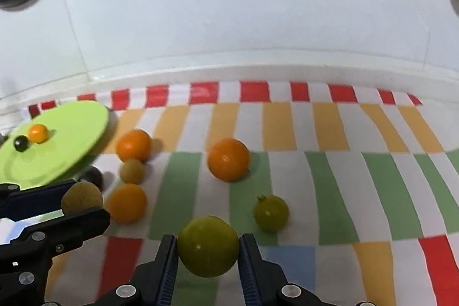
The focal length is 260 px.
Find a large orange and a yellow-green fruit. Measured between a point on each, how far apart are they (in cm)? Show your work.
Large orange: at (228, 156), depth ≈ 23.1 cm
Yellow-green fruit: at (82, 196), depth ≈ 14.3 cm
Gap across the image ≈ 9.7 cm
Depth gap = 23.1 - 14.3 = 8.8 cm
Distance = √(gap across the image² + depth gap²) = √(9.7² + 8.8²) = 13.1 cm
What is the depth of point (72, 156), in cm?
30.0
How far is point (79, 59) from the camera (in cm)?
38.1
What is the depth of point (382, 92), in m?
0.326
